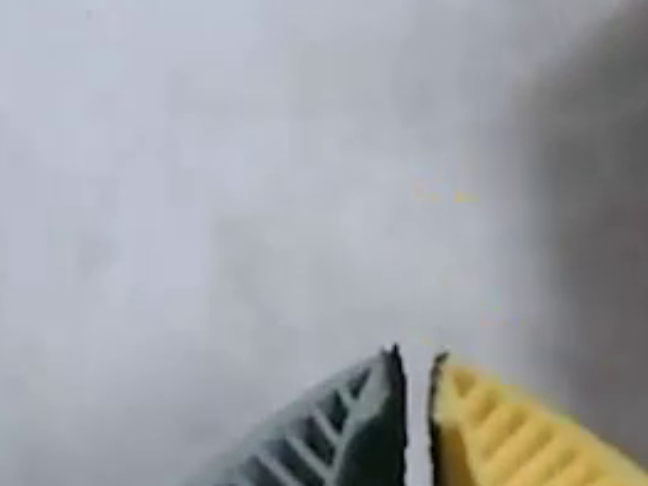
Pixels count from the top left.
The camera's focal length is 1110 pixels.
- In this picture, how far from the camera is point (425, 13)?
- 21.9 cm.
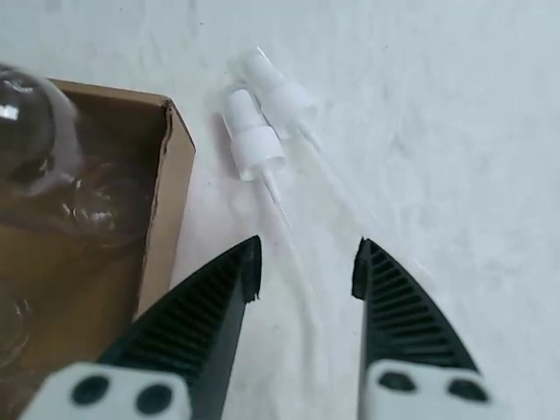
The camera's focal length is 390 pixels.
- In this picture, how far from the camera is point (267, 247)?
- 19.4 cm.
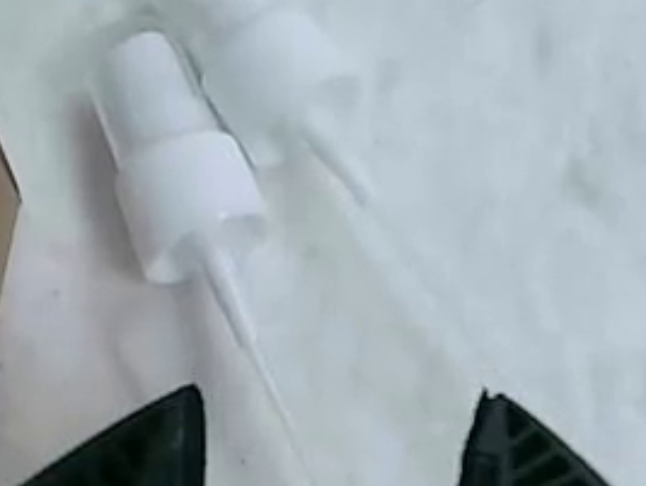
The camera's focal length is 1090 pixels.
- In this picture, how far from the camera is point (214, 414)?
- 19.2 cm.
